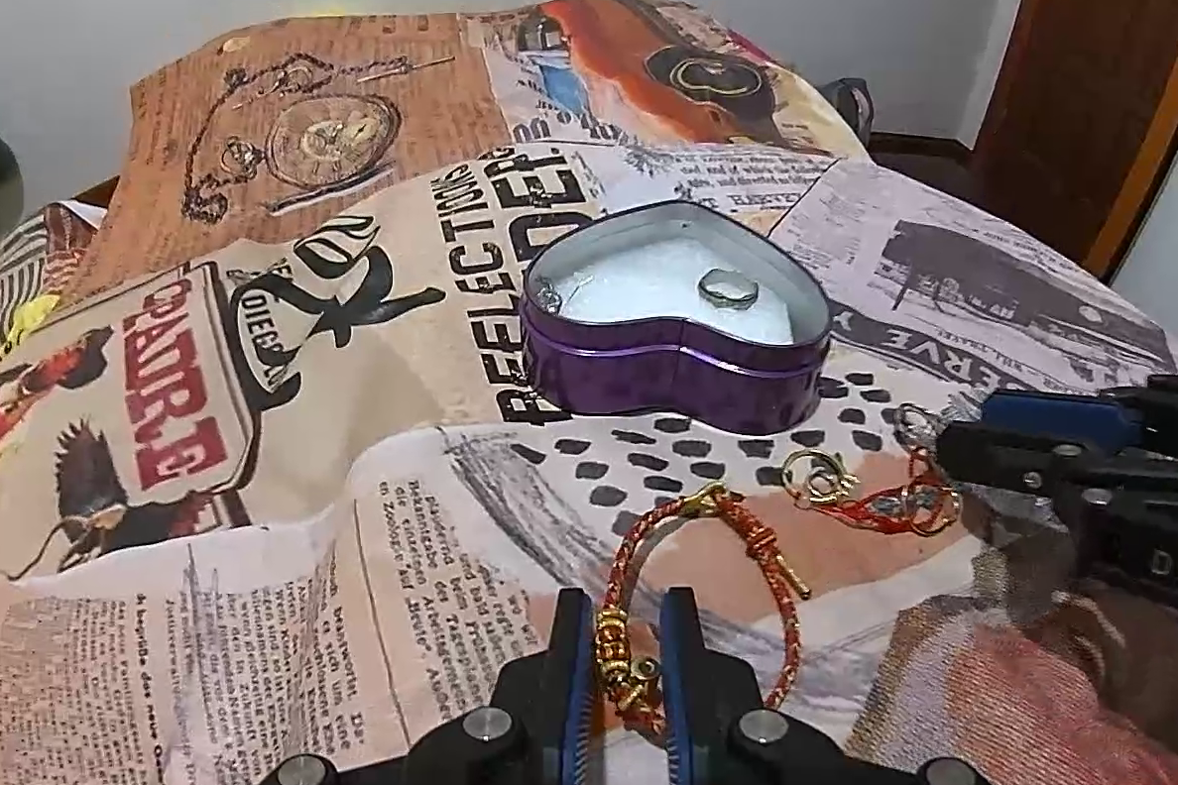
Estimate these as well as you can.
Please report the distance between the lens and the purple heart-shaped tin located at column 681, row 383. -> 0.187 m
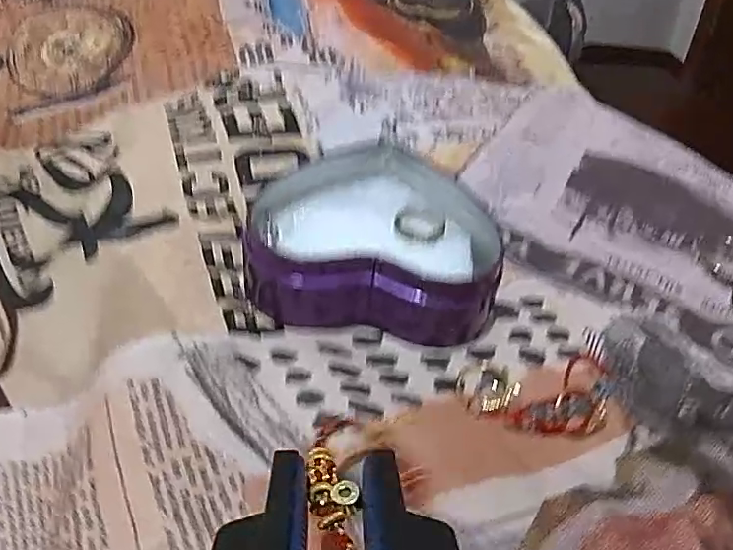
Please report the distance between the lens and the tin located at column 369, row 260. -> 0.215 m
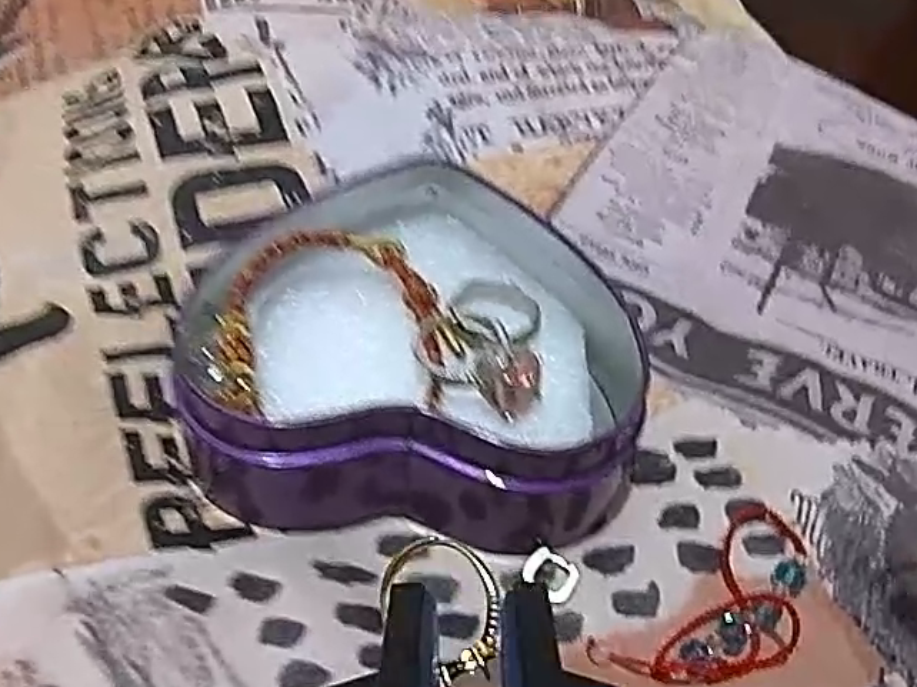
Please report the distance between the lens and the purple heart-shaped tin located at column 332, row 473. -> 0.172 m
